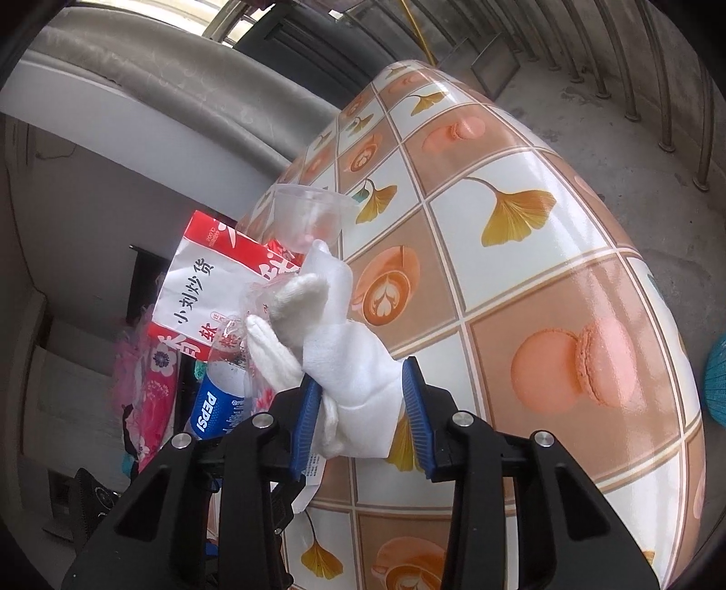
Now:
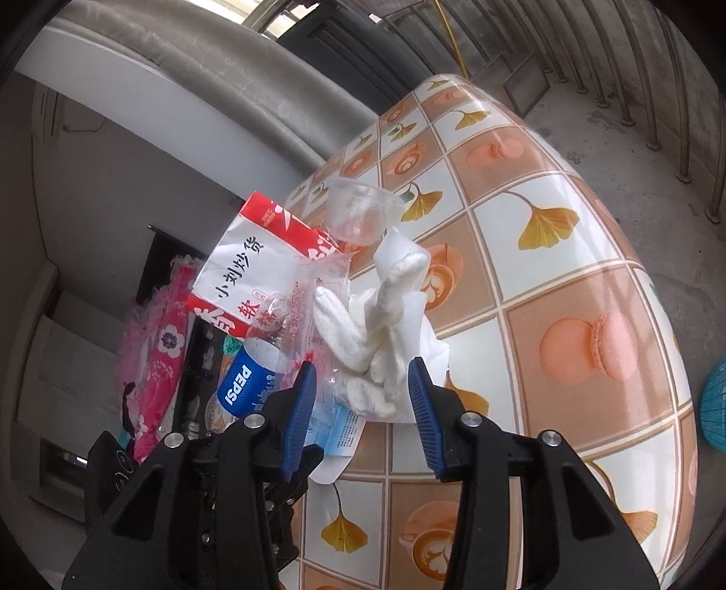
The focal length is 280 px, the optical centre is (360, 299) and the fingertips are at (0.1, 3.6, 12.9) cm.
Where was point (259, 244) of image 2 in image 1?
[208, 265]
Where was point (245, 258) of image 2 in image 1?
[197, 282]
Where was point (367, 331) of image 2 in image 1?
[300, 364]
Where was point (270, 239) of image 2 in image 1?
[218, 259]
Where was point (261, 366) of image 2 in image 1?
[224, 392]
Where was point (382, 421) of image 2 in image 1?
[342, 455]
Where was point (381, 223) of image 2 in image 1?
[337, 227]
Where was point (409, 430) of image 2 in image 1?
[370, 464]
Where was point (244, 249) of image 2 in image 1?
[195, 272]
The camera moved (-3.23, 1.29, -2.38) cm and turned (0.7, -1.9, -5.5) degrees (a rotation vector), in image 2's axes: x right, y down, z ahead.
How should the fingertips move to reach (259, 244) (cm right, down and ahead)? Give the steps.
In image 1: (208, 265)
Lens distortion: too large to triangulate
Estimated depth ≈ 27.3 cm
Right of the camera ≈ -10.5 cm
Down from the camera ≈ -5.7 cm
From the fingertips = (right, down, depth) - fingertips = (-10.5, -5.7, 27.3) - (0.1, 3.6, 12.9) = (-10.6, -9.3, 14.4) cm
Between the fingers? no
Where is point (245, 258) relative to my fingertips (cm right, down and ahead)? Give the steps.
In image 1: (197, 282)
Lens distortion: too large to triangulate
Estimated depth ≈ 27.6 cm
Right of the camera ≈ -12.1 cm
Down from the camera ≈ -4.3 cm
From the fingertips = (right, down, depth) - fingertips = (-12.1, -4.3, 27.6) - (0.1, 3.6, 12.9) = (-12.2, -7.9, 14.7) cm
Between the fingers? no
